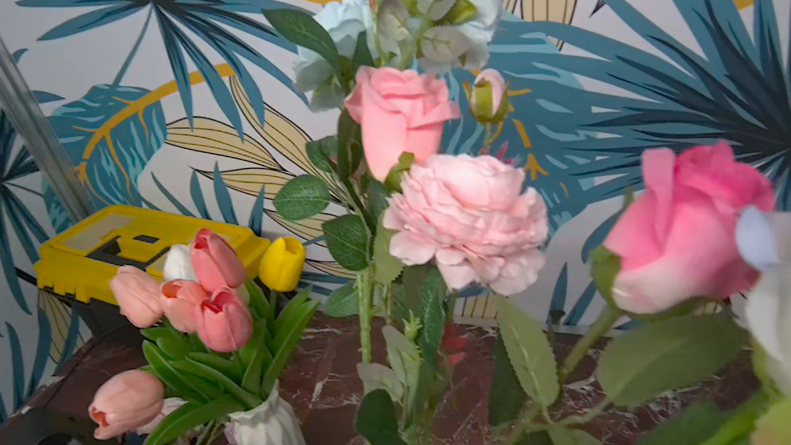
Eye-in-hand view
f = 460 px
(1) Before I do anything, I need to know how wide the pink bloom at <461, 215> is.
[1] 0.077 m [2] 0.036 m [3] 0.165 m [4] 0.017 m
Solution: [1]
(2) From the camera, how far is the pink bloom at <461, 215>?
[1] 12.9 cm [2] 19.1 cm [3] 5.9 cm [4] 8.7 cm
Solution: [2]
